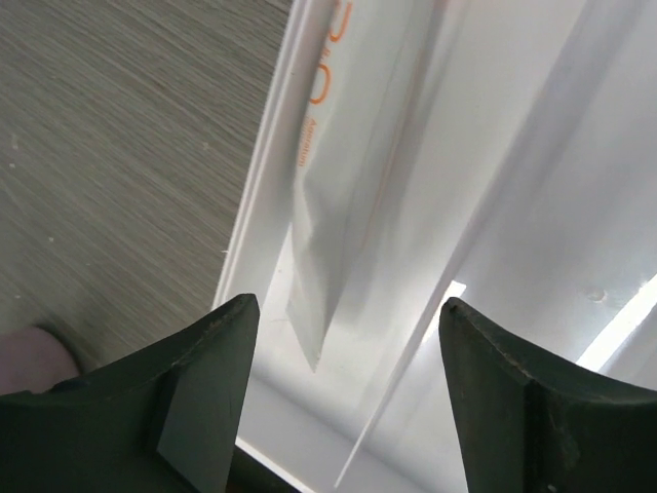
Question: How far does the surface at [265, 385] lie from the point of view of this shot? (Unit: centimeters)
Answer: 24.3

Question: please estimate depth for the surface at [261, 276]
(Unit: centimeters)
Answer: 23.0

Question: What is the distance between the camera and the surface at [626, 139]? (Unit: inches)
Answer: 5.7

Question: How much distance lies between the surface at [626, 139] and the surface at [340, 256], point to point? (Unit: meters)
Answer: 0.111

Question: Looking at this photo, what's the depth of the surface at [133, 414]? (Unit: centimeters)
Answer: 6.9

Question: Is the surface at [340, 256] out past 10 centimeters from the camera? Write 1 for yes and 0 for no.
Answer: 1

